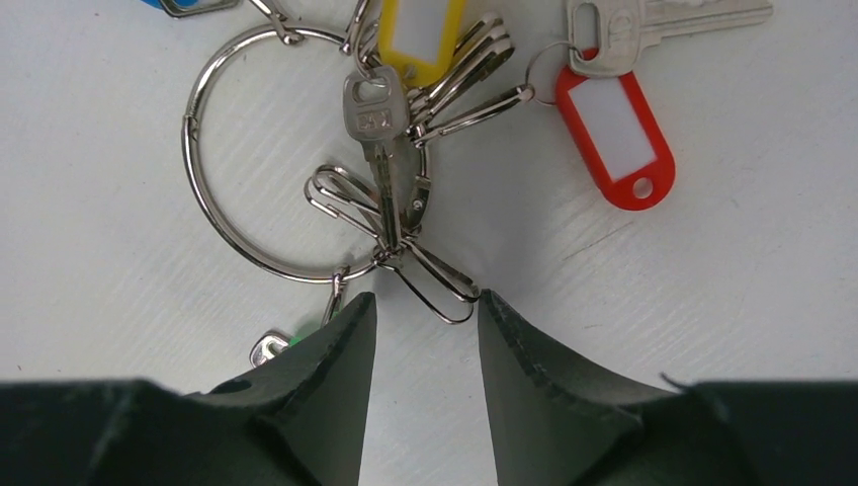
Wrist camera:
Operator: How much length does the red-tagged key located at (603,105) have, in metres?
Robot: 0.042 m
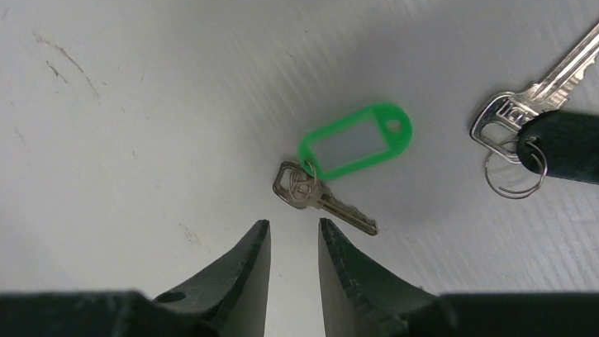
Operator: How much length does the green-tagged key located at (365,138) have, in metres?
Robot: 0.049 m
